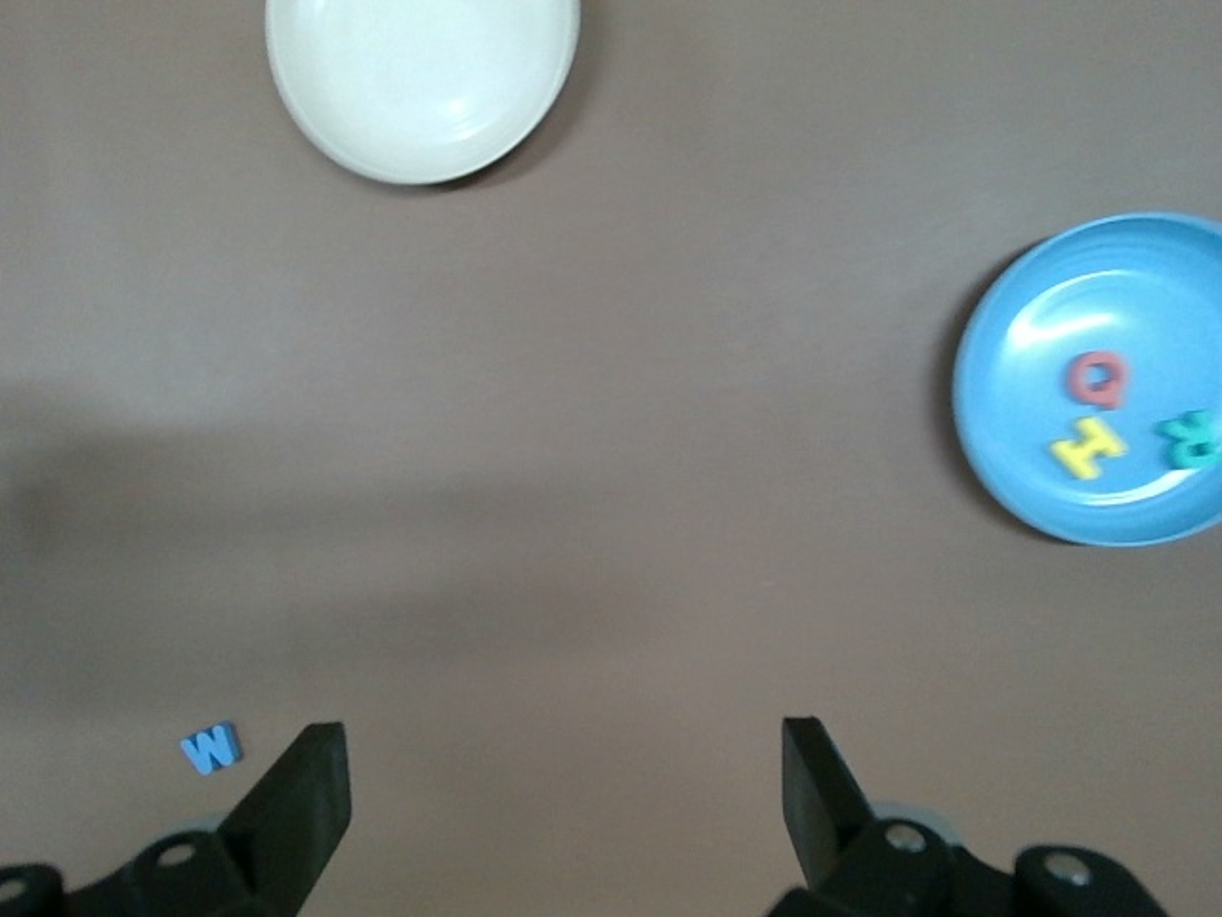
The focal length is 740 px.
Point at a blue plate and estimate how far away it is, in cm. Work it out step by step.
Location: (1089, 367)
Edges: (1087, 224), (1087, 543)
Apparent span = 543 - 224 = 319 px
Physical span ≈ 19.2 cm
Depth = focal length * physical span / apparent span = 740 * 19.2 / 319 = 44.5 cm
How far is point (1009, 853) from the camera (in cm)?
50.1
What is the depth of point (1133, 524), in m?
0.453
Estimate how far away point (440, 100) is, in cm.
48.1
